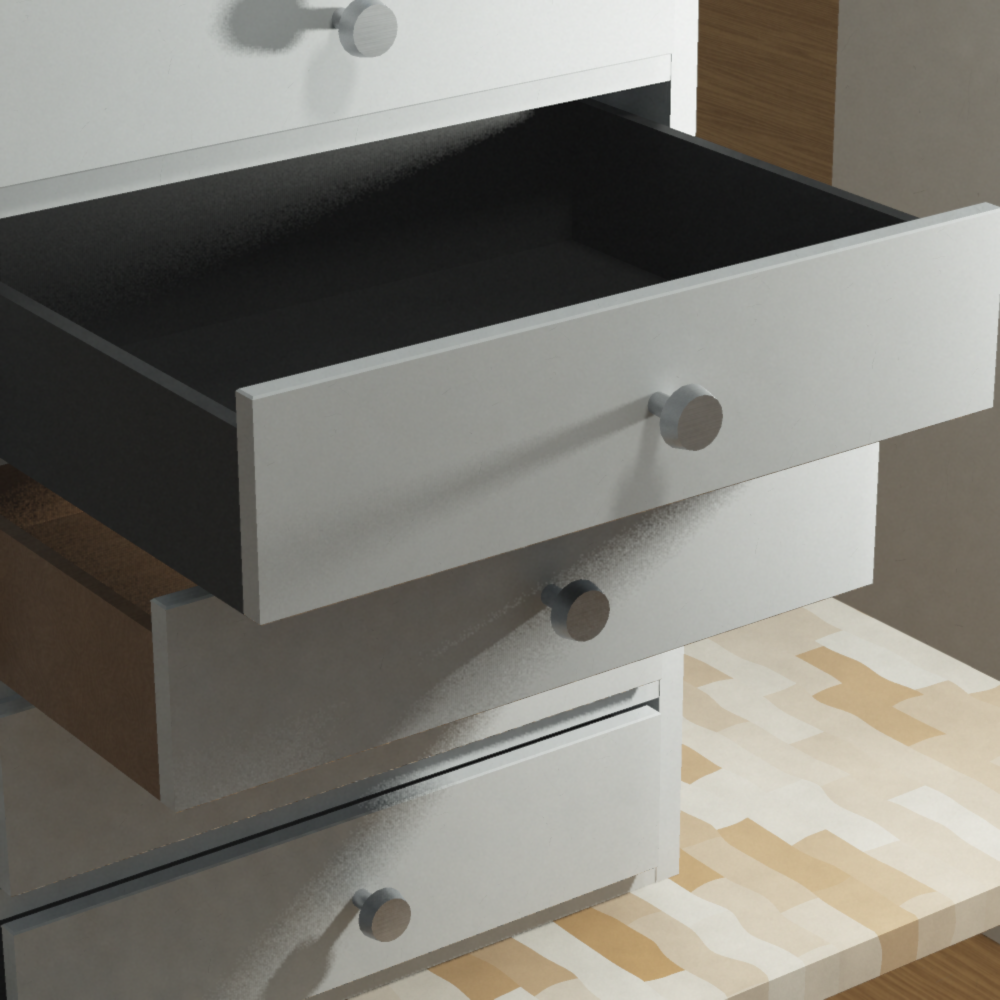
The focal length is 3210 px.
Q: the depth at the surface at (340, 778)?
A: 160 centimetres
Q: Looking at this photo, would you say the surface at (707, 500) is nearer to the camera than the surface at (971, 527)?
A: yep
Q: Find the real distance, not the image one, between the surface at (971, 527) and the surface at (340, 778).
A: 163 centimetres
Q: From the camera, how far is the surface at (877, 542)?
A: 325 centimetres
Q: Tell me the distance between the surface at (523, 704) and the surface at (707, 500).
A: 23 centimetres
Q: How far does the surface at (358, 988) lie from the point of view of this shot?
A: 167 centimetres
Q: What's the distance between the surface at (877, 542) and the surface at (358, 988)?
A: 166 centimetres
